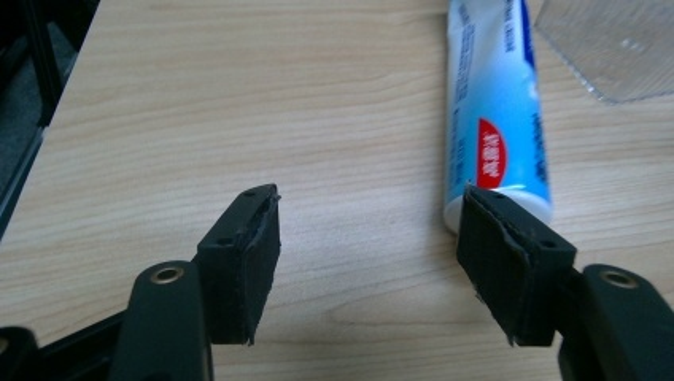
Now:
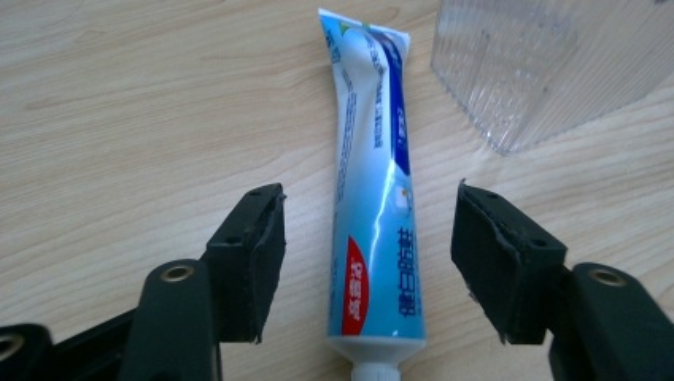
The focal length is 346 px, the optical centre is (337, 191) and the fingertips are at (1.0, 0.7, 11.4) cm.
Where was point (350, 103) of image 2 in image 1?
[466, 33]
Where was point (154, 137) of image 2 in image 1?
[268, 44]
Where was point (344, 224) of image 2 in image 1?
[470, 112]
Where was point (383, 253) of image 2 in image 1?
[518, 127]
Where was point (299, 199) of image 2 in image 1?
[406, 110]
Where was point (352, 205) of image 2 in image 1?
[479, 95]
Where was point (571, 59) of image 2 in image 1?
out of view
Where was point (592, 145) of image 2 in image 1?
out of view
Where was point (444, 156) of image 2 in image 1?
[547, 97]
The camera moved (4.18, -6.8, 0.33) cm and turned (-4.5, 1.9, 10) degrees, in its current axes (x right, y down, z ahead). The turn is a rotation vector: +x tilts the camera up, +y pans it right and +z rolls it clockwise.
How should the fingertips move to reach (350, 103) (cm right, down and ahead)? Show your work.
In image 1: (466, 33)
Lens distortion: small
With the camera's turn undone = (466, 33) rotated by (4.5, -1.9, -10) degrees = (426, -19)
Shift in y = -19 - 103 = -122 px
Pixels from centre = -19 - 191 = -210 px
Depth = (focal length × move down - pixels from centre × move ahead) / shift = (346 × (-6.8) - (-210) × 0.33) / (-122) = (-2352.8 - (-69.3)) / (-122) = -2283.5 / (-122) = 18.7 cm
Right of the camera = (x - centre x) × depth / focal length = (350 - 337) × 18.7 / 346 = 0.7 cm
Down from the camera = (y - centre y) × depth / focal length = (103 - 191) × 18.7 / 346 = -4.8 cm
From the fingertips = (right, down, depth) - fingertips = (0.7, -4.8, 18.7) - (1.0, 0.7, 11.4) = (-0.3, -5.5, 7.3) cm
Would the fingertips close on that exact spot? no
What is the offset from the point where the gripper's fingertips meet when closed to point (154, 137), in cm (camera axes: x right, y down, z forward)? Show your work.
In image 1: (268, 44)
Lens distortion: small
With the camera's turn undone = (268, 44) rotated by (4.5, -1.9, -10) degrees = (225, 26)
Shift in y = 26 - 137 = -111 px
Pixels from centre = 26 - 191 = -165 px
Depth = (focal length × move down - pixels from centre × move ahead) / shift = (346 × (-6.8) - (-165) × 0.33) / (-111) = (-2352.8 - (-54.45)) / (-111) = -2298.35 / (-111) = 20.7 cm
Right of the camera = (x - centre x) × depth / focal length = (154 - 337) × 20.7 / 346 = -10.9 cm
Down from the camera = (y - centre y) × depth / focal length = (137 - 191) × 20.7 / 346 = -3.2 cm
From the fingertips = (right, down, depth) - fingertips = (-10.9, -3.2, 20.7) - (1.0, 0.7, 11.4) = (-11.9, -3.9, 9.3) cm
Would the fingertips close on that exact spot? no
